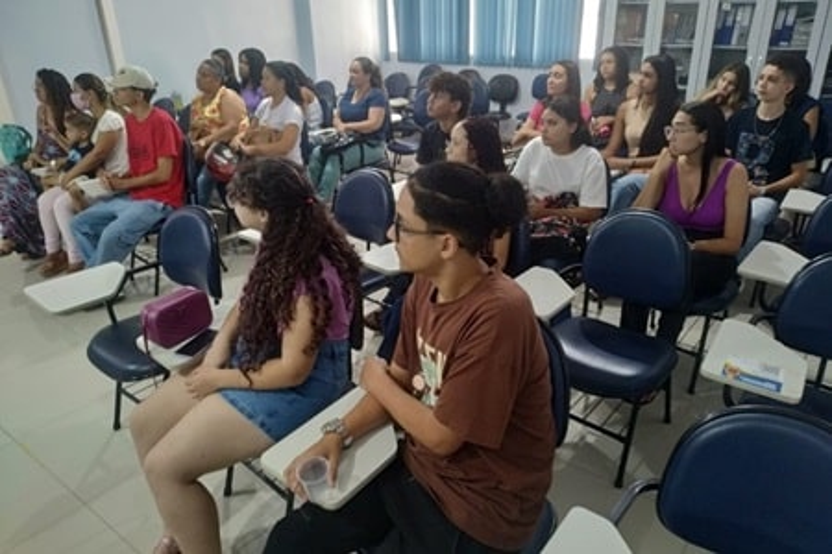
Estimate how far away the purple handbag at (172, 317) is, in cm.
179.1
